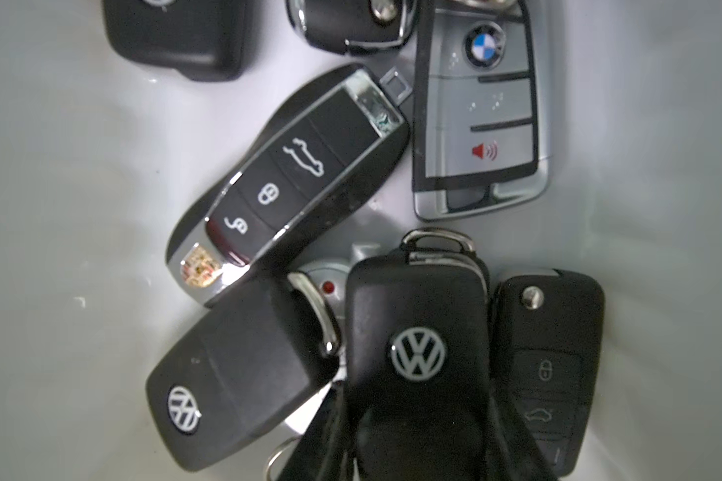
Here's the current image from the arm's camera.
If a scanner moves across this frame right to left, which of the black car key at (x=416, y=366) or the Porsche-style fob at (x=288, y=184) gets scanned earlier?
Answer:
The black car key
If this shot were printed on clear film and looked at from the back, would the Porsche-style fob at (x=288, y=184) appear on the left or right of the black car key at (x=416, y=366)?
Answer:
Right
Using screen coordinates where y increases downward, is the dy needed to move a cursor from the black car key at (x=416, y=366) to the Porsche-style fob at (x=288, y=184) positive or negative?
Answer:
Negative
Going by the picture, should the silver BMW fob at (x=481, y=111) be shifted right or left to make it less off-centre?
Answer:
Left
